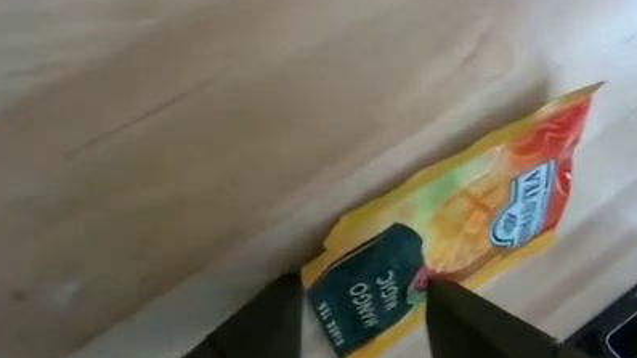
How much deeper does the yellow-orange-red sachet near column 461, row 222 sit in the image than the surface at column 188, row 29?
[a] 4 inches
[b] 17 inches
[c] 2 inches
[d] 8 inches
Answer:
[c] 2 inches
